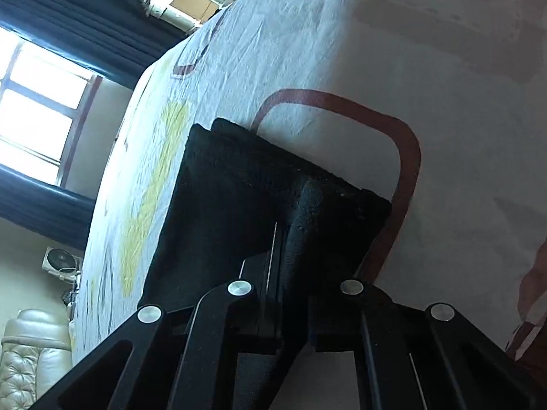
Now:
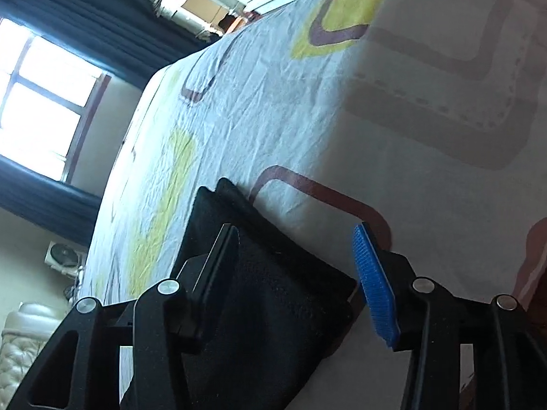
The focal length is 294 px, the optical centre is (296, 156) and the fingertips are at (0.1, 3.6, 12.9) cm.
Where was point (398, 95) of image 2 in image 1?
[407, 6]
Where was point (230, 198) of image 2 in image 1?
[229, 133]
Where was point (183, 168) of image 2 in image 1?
[175, 134]
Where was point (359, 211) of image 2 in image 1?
[380, 124]
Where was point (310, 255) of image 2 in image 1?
[328, 177]
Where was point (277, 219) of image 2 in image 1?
[286, 142]
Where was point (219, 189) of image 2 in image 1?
[216, 127]
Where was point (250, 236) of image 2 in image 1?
[258, 161]
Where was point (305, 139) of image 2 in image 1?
[311, 55]
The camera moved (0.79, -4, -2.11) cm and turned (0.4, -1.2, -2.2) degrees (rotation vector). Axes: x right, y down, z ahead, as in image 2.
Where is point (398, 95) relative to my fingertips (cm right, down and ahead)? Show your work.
In image 1: (407, 6)
Lens distortion: too large to triangulate
Estimated depth ≈ 14.0 cm
Right of the camera ≈ 5.1 cm
Down from the camera ≈ -3.1 cm
From the fingertips = (right, down, depth) - fingertips = (5.1, -3.1, 14.0) - (0.1, 3.6, 12.9) = (5.0, -6.7, 1.1) cm
Between the fingers? no
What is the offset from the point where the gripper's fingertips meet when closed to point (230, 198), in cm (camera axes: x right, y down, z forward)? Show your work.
In image 1: (229, 133)
Lens distortion: small
Corrected for the turn = (229, 133) rotated by (-0.4, 1.2, 2.2) degrees = (236, 133)
Shift in y = 133 - 198 = -65 px
Pixels from centre = 133 - 156 = -23 px
Depth = (focal length * move down - pixels from centre * move ahead) / shift = (294 * (-4) - (-23) * (-2.11)) / (-65) = (-1176 - 48.53) / (-65) = -1224.53 / (-65) = 18.8 cm
Right of the camera ≈ -4.4 cm
Down from the camera ≈ 2.7 cm
From the fingertips = (right, down, depth) - fingertips = (-4.4, 2.7, 18.8) - (0.1, 3.6, 12.9) = (-4.5, -0.9, 5.9) cm
Between the fingers? no
